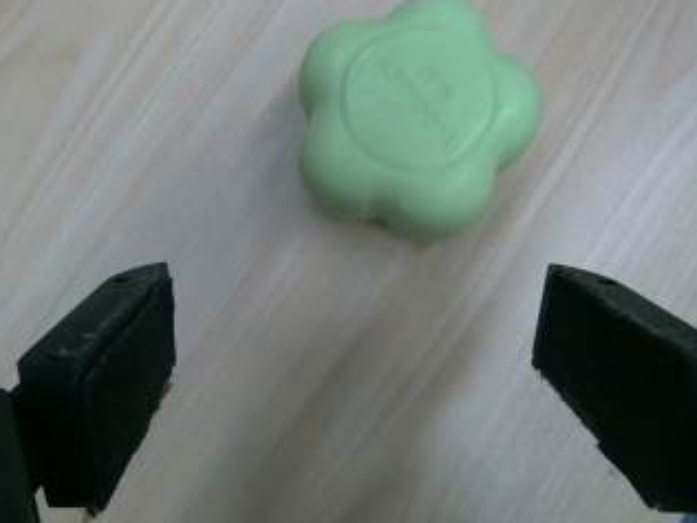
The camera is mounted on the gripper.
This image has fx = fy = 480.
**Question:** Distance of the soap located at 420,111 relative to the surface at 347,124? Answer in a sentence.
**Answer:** The Euclidean distance from the surface at 347,124 to the soap located at 420,111 measures 0.7 inches.

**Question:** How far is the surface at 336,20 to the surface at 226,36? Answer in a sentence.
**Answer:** Measured point to point, the surface at 336,20 and the surface at 226,36 are 1.5 inches apart.

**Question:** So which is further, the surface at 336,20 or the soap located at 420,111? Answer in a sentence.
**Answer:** For the surface at 336,20 versus the soap located at 420,111, the deeper object is the surface at 336,20.

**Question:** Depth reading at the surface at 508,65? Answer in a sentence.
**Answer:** The range from the camera to the surface at 508,65 is 4.9 inches.

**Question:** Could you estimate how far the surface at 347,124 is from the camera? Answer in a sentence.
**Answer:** The depth of the surface at 347,124 is 4.7 inches.

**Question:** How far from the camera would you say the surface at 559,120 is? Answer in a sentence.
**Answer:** The surface at 559,120 lies at roughly 6.1 inches from the camera.

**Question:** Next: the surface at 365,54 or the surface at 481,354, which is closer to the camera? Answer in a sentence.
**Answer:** Between the surface at 365,54 and the surface at 481,354, the lens is nearest to the surface at 365,54.

